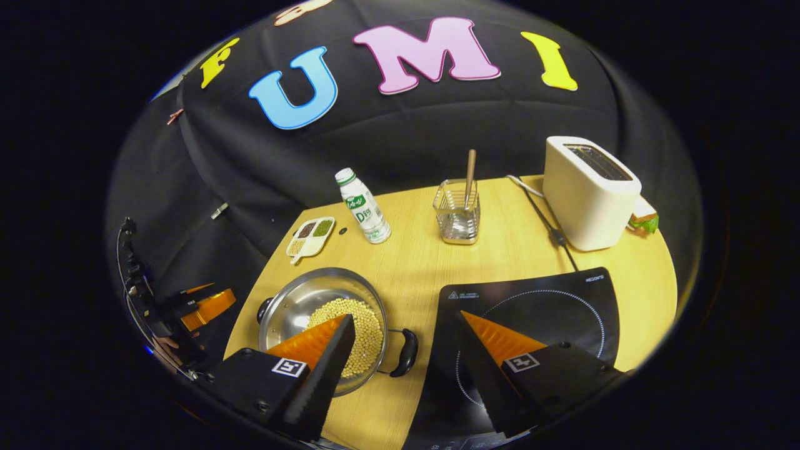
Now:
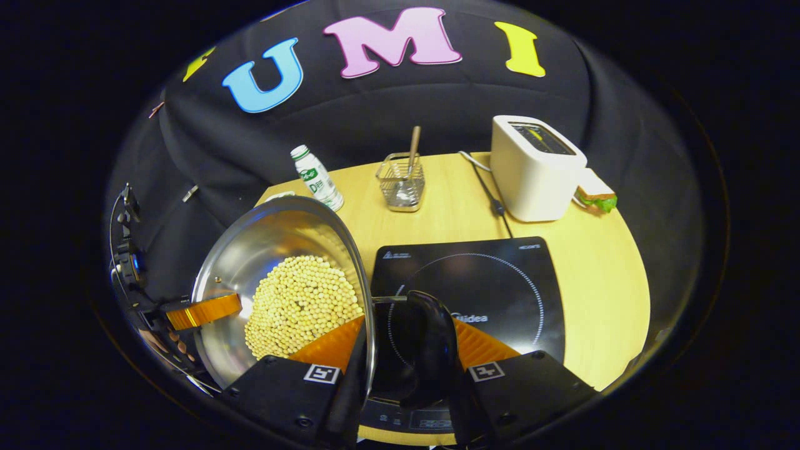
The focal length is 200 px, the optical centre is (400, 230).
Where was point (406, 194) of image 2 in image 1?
[464, 226]
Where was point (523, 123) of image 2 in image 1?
[576, 145]
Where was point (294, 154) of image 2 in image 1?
[338, 178]
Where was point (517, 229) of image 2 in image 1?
[578, 260]
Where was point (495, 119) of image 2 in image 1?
[549, 141]
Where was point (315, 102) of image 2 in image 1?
[353, 121]
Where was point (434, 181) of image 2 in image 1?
[487, 209]
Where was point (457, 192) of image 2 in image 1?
[514, 221]
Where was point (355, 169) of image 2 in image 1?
[401, 195]
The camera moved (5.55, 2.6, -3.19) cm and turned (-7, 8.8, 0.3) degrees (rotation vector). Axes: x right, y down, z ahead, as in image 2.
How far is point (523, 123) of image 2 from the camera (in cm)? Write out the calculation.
Match in image 1: (576, 145)
Lens distortion: too large to triangulate
Estimated depth ≈ 31.7 cm
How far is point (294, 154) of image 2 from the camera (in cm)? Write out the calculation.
Match in image 1: (338, 178)
Lens distortion: too large to triangulate
Estimated depth ≈ 37.9 cm
